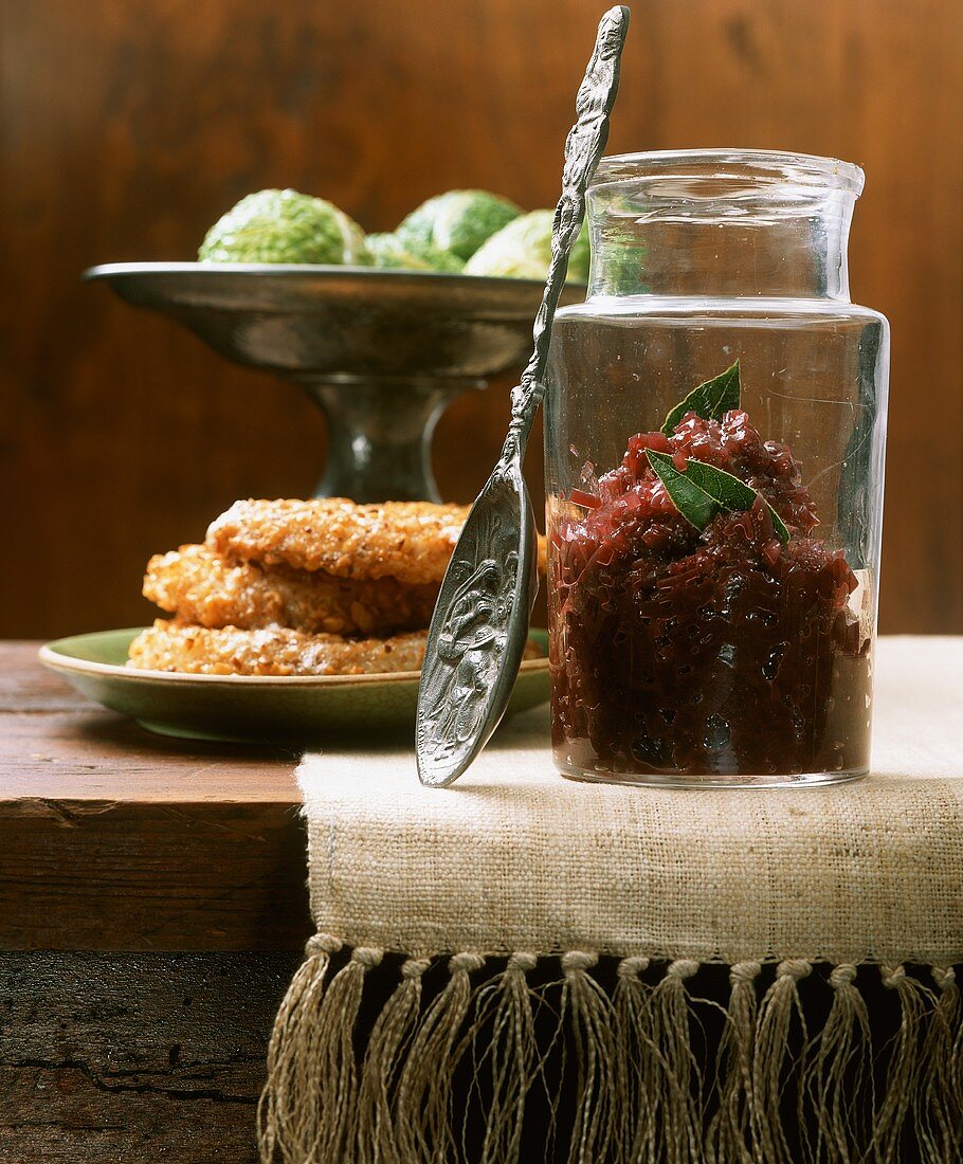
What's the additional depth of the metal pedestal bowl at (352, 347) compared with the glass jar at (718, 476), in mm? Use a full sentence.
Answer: In this image, the metal pedestal bowl at (352, 347) is behind the glass jar at (718, 476) by roughly 230 millimetres.
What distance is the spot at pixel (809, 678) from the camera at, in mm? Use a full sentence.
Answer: From the viewpoint of this photo, the spot at pixel (809, 678) is 562 millimetres away.
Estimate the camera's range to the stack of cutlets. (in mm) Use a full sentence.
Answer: The stack of cutlets sits 661 millimetres from the camera.
